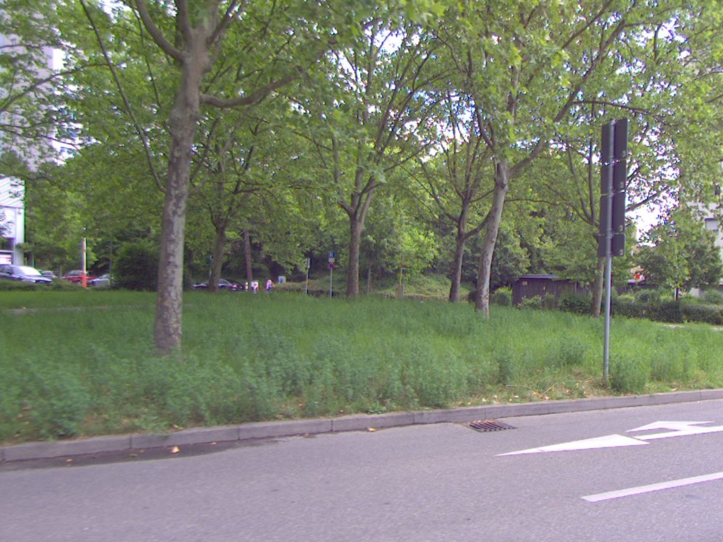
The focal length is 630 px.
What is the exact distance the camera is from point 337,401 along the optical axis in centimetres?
726

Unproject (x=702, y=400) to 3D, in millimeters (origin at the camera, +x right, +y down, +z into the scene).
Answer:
(5005, 1819, 8754)

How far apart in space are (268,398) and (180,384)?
3.03 feet

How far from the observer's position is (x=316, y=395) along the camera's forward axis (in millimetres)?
7292

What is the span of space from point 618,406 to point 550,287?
40.7m

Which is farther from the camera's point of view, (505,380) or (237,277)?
(237,277)

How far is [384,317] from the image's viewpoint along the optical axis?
14.2m

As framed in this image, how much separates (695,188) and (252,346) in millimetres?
17398

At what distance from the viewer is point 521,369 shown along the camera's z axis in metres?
9.24

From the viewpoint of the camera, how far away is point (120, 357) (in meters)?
8.43

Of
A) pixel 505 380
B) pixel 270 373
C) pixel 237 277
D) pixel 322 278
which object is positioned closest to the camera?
pixel 270 373

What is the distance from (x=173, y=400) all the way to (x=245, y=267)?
53.7 m

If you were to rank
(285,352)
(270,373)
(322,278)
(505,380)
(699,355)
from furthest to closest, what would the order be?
(322,278) → (699,355) → (505,380) → (285,352) → (270,373)

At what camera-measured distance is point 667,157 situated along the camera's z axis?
57.9ft

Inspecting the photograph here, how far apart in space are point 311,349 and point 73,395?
14.3 ft

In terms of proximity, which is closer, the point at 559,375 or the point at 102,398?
the point at 102,398

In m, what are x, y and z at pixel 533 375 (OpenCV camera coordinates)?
(2.54, 1.49, 9.05)

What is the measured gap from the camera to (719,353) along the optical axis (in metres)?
12.2

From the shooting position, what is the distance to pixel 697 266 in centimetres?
3638

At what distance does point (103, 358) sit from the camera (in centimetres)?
752

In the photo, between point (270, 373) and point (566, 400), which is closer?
point (270, 373)

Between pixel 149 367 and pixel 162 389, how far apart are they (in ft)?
0.90

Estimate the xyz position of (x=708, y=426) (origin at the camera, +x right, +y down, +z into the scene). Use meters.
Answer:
(3.99, 1.72, 6.88)
